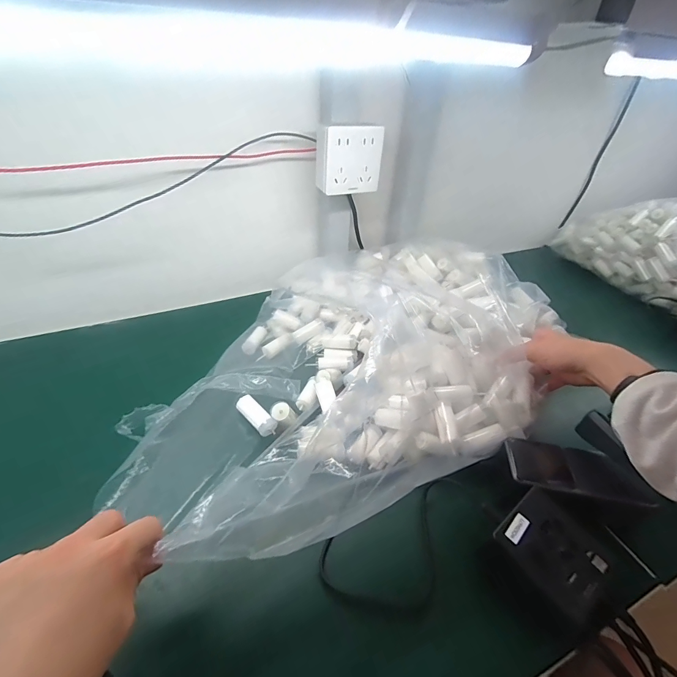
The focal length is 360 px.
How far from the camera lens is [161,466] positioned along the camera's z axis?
37.1 cm

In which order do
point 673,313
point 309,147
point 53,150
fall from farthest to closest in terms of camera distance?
point 673,313 > point 53,150 > point 309,147

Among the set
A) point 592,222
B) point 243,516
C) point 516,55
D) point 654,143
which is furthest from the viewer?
point 654,143

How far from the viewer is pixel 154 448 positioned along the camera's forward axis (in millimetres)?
394

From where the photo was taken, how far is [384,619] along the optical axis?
0.309 meters

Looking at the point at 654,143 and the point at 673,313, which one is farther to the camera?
the point at 654,143

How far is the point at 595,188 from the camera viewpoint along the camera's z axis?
133.4 centimetres

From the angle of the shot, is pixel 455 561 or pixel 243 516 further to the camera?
pixel 455 561

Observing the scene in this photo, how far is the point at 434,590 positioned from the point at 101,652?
255mm

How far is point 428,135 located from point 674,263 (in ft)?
1.658

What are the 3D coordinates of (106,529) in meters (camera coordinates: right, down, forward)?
(-0.151, 0.124, 0.234)

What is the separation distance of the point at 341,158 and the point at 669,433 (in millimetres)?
467

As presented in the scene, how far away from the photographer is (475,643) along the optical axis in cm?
30.2

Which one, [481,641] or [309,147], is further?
[309,147]

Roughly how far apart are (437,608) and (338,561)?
9.4 centimetres

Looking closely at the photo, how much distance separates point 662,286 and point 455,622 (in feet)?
2.323

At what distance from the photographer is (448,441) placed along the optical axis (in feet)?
1.238

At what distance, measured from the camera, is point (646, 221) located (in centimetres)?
70.7

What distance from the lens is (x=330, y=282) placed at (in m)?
0.589

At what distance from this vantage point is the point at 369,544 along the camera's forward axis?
0.338 meters

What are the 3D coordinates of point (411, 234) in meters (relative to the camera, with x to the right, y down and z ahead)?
(0.146, -0.211, 0.729)

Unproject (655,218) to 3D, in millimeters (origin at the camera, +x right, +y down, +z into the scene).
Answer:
(626, -236, 714)

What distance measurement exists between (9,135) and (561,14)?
75.7 centimetres
